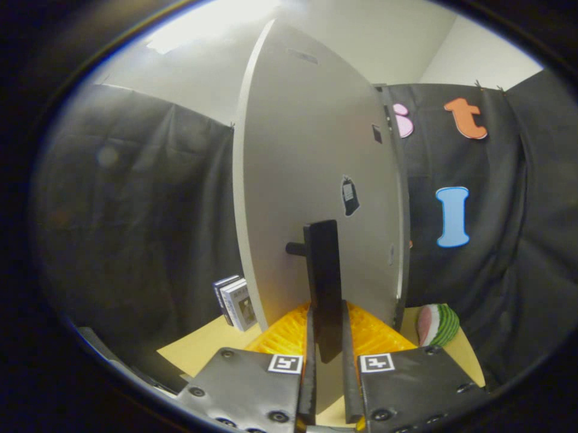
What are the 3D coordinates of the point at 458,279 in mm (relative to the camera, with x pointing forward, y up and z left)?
(173, -96, -215)

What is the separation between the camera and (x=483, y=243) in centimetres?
15.1

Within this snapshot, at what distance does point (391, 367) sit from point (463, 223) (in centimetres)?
22.4

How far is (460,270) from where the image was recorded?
172 mm

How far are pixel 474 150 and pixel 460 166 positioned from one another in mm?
37

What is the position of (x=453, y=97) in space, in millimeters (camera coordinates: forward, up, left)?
(147, 200, -208)

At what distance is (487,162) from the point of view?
13.9cm

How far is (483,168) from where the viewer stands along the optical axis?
14.5 centimetres

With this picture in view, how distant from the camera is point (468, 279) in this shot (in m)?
0.17

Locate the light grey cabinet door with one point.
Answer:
(308, 180)

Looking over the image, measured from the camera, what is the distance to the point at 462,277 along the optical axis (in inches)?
6.68

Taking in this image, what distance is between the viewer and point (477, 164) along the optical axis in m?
0.15

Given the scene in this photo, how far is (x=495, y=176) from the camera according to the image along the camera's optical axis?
134mm
